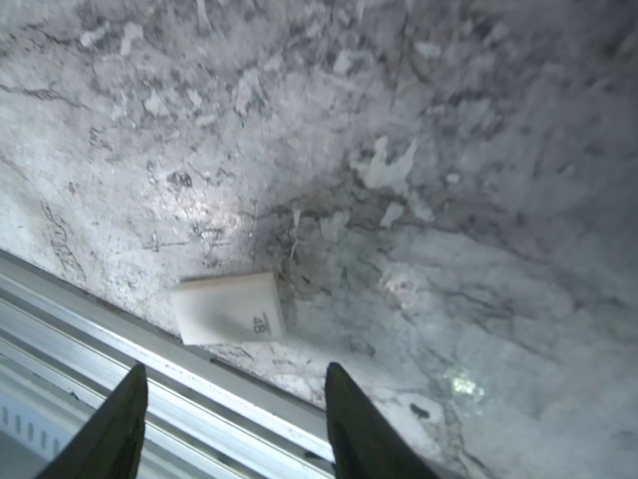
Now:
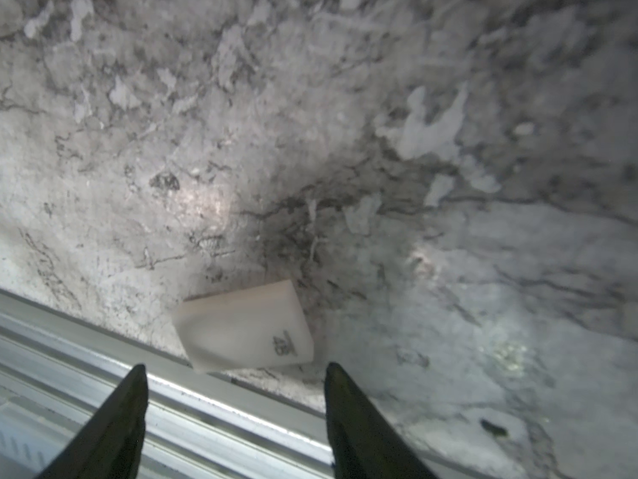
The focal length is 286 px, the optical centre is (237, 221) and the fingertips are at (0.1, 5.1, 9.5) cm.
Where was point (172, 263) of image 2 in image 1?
[175, 248]
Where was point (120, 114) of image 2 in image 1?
[150, 119]
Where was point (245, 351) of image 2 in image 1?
[227, 330]
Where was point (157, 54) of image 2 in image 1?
[190, 78]
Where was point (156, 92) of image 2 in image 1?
[183, 106]
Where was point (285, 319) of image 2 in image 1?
[265, 305]
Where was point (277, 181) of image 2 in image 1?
[271, 191]
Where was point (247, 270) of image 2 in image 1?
[238, 260]
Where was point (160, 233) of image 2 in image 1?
[169, 221]
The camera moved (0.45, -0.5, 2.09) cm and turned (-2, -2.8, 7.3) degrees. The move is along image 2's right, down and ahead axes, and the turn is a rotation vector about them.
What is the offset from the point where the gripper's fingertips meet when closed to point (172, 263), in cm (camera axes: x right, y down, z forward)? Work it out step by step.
Same point in image 1: (175, 248)
Lens distortion: small
Corrected for the turn = (175, 248) rotated by (2, 2.8, -7.3) degrees = (193, 244)
Shift in x = 193 - 172 = 21 px
Pixels from centre = 193 - 237 = -44 px
Depth = (focal length * move right - pixels from centre * move ahead) / shift = (286 * 0.45 - (-44) * 2.09) / 21 = (128.7 - (-91.96)) / 21 = 220.66 / 21 = 10.5 cm
Right of the camera = (x - centre x) * depth / focal length = (172 - 237) * 10.5 / 286 = -2.4 cm
Down from the camera = (y - centre y) * depth / focal length = (263 - 221) * 10.5 / 286 = 1.5 cm
Offset = (right, down, depth) - fingertips = (-2.4, 1.5, 10.5) - (0.1, 5.1, 9.5) = (-2.5, -3.6, 1.0) cm
If I closed now, would that point be between the fingertips? no
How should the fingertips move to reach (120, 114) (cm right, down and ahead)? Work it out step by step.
Same point in image 1: (150, 119)
Lens distortion: small
Corrected for the turn = (150, 119) rotated by (2, 2.8, -7.3) degrees = (151, 120)
Shift in x = 151 - 120 = 31 px
Pixels from centre = 151 - 237 = -86 px
Depth = (focal length * move right - pixels from centre * move ahead) / shift = (286 * 0.45 - (-86) * 2.09) / 31 = (128.7 - (-179.74)) / 31 = 308.44 / 31 = 9.9 cm
Right of the camera ≈ -4.1 cm
Down from the camera ≈ -3.5 cm
Offset = (right, down, depth) - fingertips = (-4.1, -3.5, 9.9) - (0.1, 5.1, 9.5) = (-4.2, -8.6, 0.4) cm
If I closed now, would that point be between the fingertips? no
